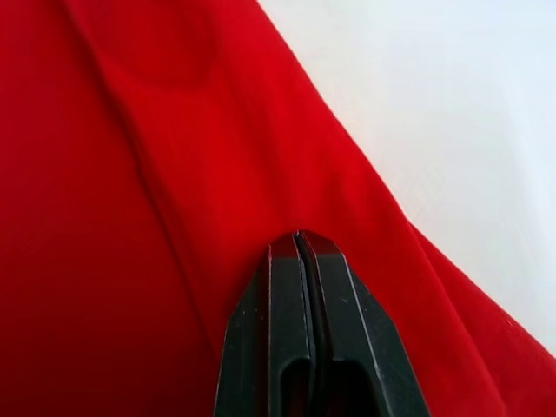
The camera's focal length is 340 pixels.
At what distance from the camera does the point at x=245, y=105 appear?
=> 10.4 centimeters
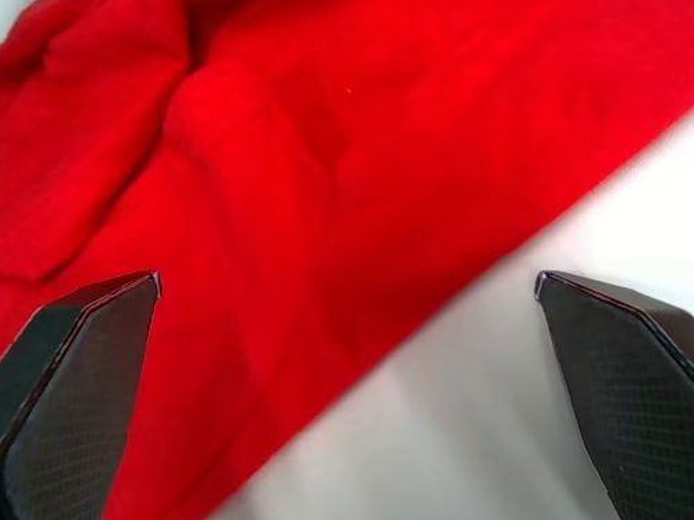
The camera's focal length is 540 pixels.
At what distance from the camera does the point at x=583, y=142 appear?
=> 10.1 centimeters
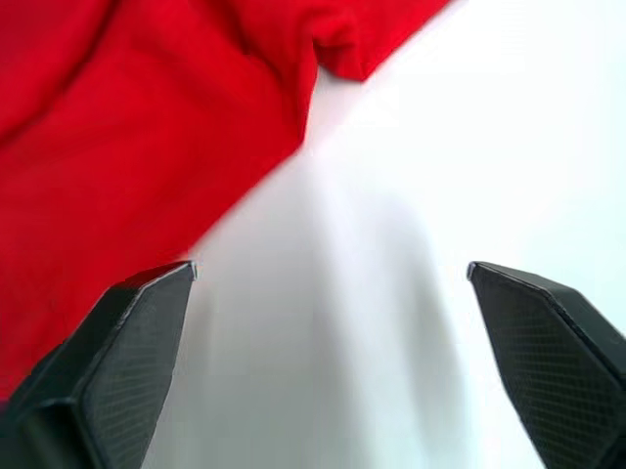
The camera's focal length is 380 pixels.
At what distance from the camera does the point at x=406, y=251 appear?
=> 13.3 centimeters
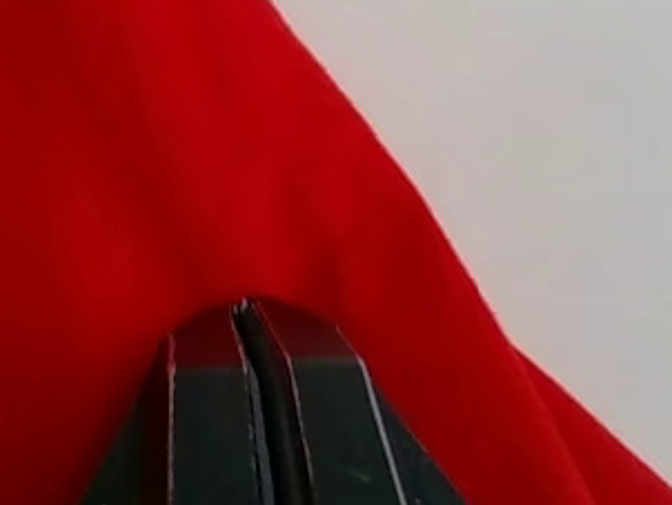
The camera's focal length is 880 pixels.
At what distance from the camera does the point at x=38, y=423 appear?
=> 8.4 centimeters
